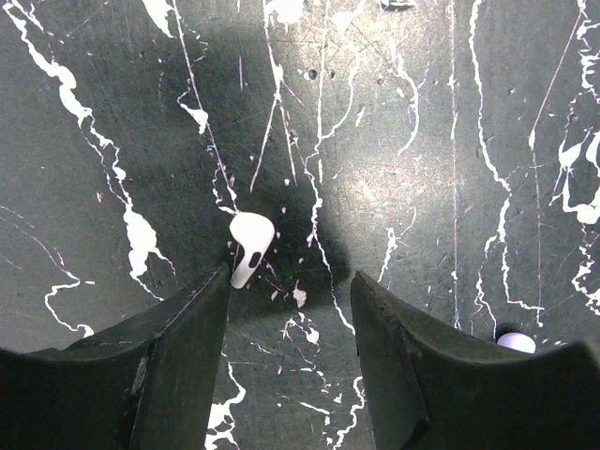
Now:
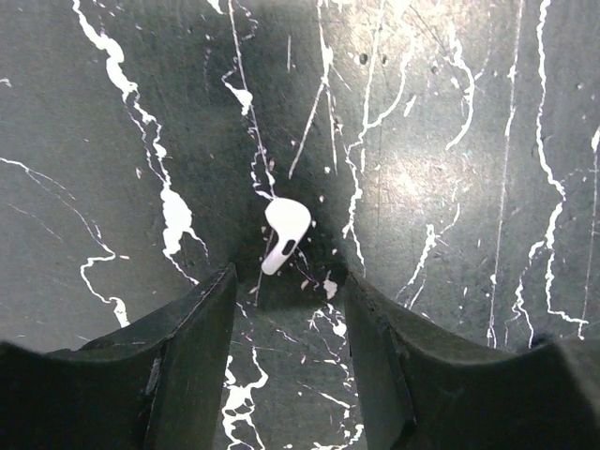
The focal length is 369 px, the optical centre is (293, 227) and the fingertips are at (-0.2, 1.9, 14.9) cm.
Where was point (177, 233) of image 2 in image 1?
[143, 255]
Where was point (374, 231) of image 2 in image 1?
[337, 237]
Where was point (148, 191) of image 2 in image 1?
[110, 214]
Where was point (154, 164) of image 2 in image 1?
[114, 187]
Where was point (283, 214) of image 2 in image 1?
[247, 228]
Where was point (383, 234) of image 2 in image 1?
[346, 240]
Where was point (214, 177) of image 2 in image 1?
[176, 196]
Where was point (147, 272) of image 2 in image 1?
[115, 296]
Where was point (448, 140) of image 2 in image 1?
[399, 146]
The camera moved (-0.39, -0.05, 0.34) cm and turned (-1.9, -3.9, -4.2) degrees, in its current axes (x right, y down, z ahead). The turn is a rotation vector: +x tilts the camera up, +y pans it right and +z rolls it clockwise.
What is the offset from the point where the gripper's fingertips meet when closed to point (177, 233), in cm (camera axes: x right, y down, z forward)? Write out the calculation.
In image 1: (143, 255)
Lens distortion: small
With the camera's turn undone = (143, 255) rotated by (1.9, 3.9, 4.2) degrees = (171, 232)
Disparity in x = 171 - 177 = -6 px, too small to triangulate
Estimated depth ~ 14.4 cm
Right of the camera = (x - centre x) * depth / focal length = (177 - 293) * 14.4 / 369 = -4.5 cm
Down from the camera = (y - centre y) * depth / focal length = (233 - 227) * 14.4 / 369 = 0.2 cm
From the fingertips = (right, down, depth) - fingertips = (-4.5, 0.2, 14.4) - (-0.2, 1.9, 14.9) = (-4.3, -1.7, -0.5) cm
Between the fingers? maybe
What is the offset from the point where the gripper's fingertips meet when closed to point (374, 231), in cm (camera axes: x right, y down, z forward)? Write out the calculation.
In image 1: (337, 237)
Lens distortion: small
With the camera's turn undone = (337, 237) rotated by (1.9, 3.9, 4.2) degrees = (362, 229)
Disparity in x = 362 - 374 = -12 px
Pixels from centre = 362 - 293 = 69 px
Depth = (focal length * move right - pixels from centre * move ahead) / disparity = (369 * (-0.39) - 69 * 0.34) / (-12) = (-143.91 - 23.46) / (-12) = -167.37 / (-12) = 13.9 cm
Right of the camera = (x - centre x) * depth / focal length = (374 - 293) * 13.9 / 369 = 3.1 cm
Down from the camera = (y - centre y) * depth / focal length = (231 - 227) * 13.9 / 369 = 0.2 cm
From the fingertips = (right, down, depth) - fingertips = (3.1, 0.2, 13.9) - (-0.2, 1.9, 14.9) = (3.3, -1.7, -1.0) cm
Between the fingers? no
